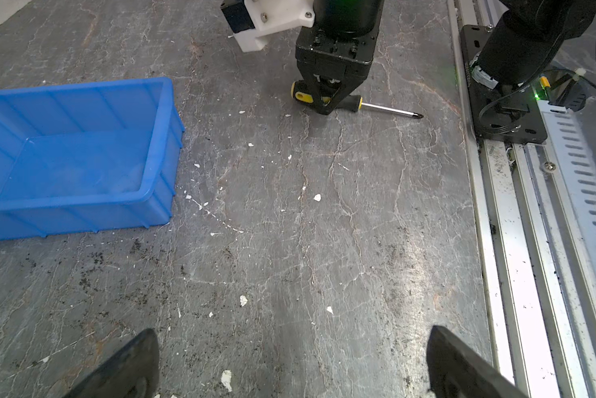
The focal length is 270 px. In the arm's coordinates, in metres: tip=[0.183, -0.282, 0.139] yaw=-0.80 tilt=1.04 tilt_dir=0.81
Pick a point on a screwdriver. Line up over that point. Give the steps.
Screwdriver: at (351, 106)
Where the gripper would land: (302, 368)
Offset right in the image: about 0.068 m
Offset up in the image: about 0.256 m
Image right, in the arm's axes = (cos(yaw), sin(yaw)) = (cos(-0.80), sin(-0.80)) = (0.697, -0.717)
Image up, in the arm's axes = (-sin(yaw), cos(yaw)) = (0.717, 0.697)
Move = offset right * image right + offset up * image up = 0.068 * (0.697, -0.717) + 0.256 * (0.717, 0.697) = (0.231, 0.130) m
New position = tip + move = (0.183, -0.282) + (0.231, 0.130) = (0.414, -0.152) m
Length of the move = sqrt(0.231^2 + 0.130^2) = 0.265 m
Lined up before the move (within 0.02 m)? 0.265 >= 0.02, so no
